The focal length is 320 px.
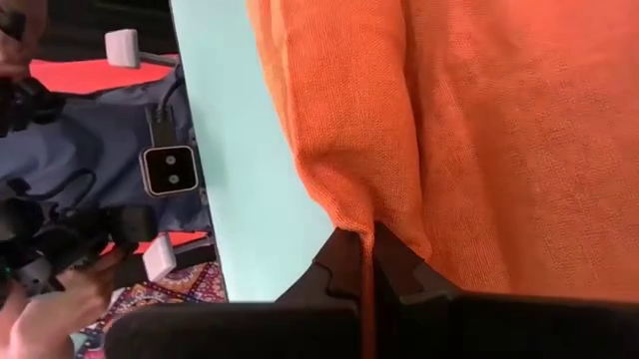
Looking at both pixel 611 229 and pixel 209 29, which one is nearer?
pixel 611 229

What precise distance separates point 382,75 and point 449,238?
0.063 meters

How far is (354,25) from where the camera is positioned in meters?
0.112

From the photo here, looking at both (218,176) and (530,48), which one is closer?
(530,48)

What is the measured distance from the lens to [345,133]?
10.6 cm

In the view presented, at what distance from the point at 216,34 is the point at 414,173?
0.236m

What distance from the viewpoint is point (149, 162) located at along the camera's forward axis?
0.341 m

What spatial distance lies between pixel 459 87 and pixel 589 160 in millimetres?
46

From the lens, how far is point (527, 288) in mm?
108

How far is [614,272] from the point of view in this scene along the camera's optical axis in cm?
9.4

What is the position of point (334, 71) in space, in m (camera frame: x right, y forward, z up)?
(0.004, 0.109, 0.037)

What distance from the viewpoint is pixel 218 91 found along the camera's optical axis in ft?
0.959

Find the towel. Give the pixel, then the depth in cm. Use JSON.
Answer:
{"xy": [349, 213], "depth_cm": 9.7}

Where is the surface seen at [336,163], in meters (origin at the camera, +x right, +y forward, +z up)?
(0.004, 0.107, 0.006)

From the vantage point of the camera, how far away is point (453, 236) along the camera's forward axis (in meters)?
0.118

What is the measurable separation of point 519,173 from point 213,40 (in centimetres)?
26.4

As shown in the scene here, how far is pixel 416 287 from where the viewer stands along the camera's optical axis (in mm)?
64

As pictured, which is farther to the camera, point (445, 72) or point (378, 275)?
point (445, 72)
